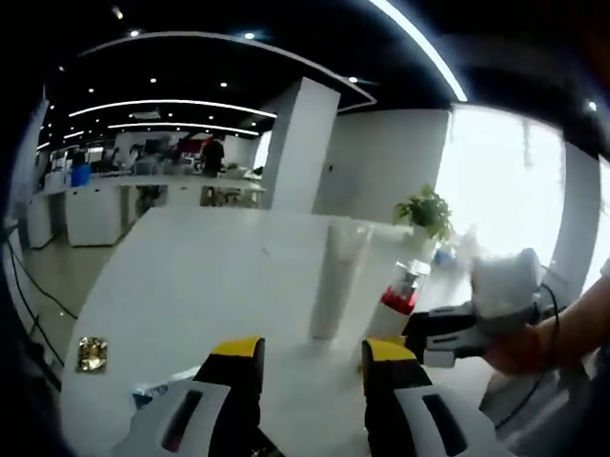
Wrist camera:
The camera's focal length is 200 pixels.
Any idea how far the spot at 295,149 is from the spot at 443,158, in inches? About 75.3 inches.
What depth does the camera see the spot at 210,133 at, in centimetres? The spot at 210,133 sits about 434.3 centimetres away.
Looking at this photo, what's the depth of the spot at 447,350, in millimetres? The spot at 447,350 sits about 138 millimetres away.
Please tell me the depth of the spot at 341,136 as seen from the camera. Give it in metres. It's roughly 3.174 metres from the lens.
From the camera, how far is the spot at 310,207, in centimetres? Close to 301.7 centimetres.
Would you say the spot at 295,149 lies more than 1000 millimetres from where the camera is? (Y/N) Y
